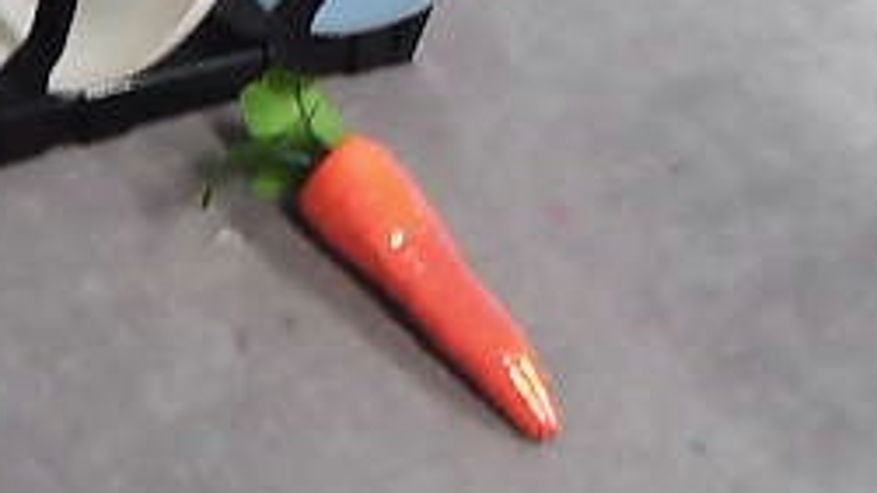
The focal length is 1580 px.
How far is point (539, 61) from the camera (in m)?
0.773
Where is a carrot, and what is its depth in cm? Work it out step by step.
Position in the image: (361, 204)
Edges: (245, 98), (546, 375)
Apparent size = √((546 - 245)² + (375 - 98)²) = 409 px
Real size ≈ 16.3 cm
Distance = focal length × real size / apparent size = 1580 × 16.3 / 409 = 63.0 cm
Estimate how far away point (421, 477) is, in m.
0.549
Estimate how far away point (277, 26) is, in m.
0.669
